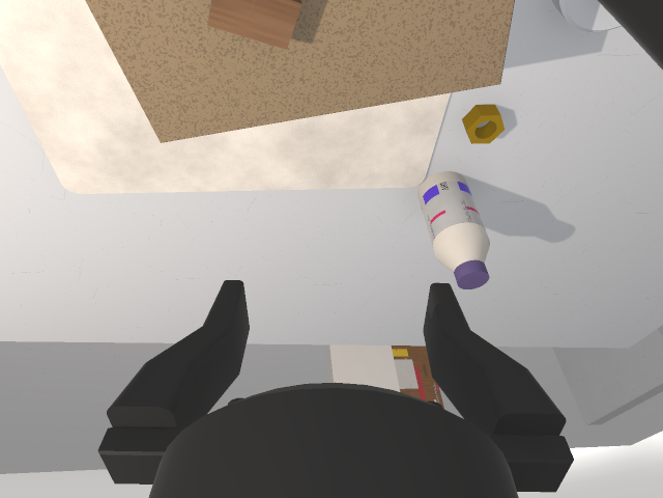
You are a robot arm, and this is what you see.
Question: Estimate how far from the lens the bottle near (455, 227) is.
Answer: 45.6 cm.

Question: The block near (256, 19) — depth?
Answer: 24.4 cm.

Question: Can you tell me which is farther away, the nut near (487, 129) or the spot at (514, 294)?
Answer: The spot at (514, 294).

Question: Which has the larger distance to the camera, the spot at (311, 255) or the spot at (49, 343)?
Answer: The spot at (49, 343).

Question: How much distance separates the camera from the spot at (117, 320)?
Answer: 66.3 cm.

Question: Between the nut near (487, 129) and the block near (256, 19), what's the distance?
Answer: 28.2 cm.

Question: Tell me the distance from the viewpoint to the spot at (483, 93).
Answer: 43.1 cm.

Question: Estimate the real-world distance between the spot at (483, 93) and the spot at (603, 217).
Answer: 27.6 cm.

